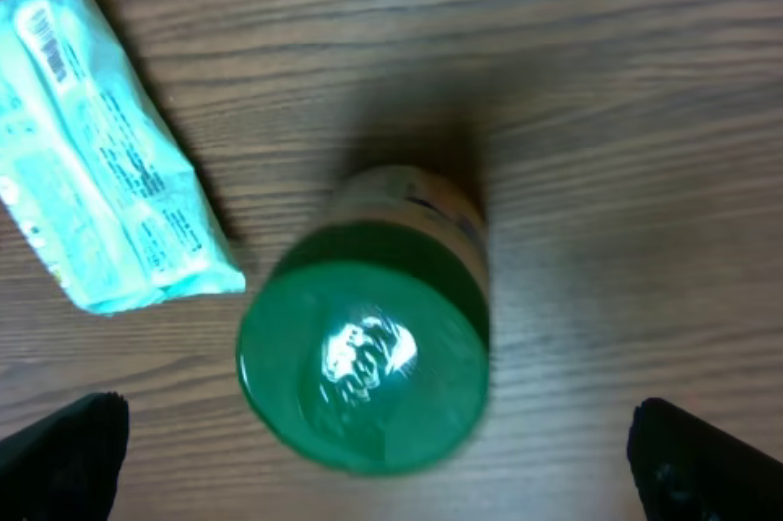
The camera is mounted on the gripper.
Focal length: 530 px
approach-axis distance from the jaw tips to the teal wipes pack @ (x=33, y=85) = 11.6 cm.
the teal wipes pack @ (x=33, y=85) L/R of the jaws = Left.
Vertical direction from the tool axis to the teal wipes pack @ (x=33, y=85) in wrist view = Up.
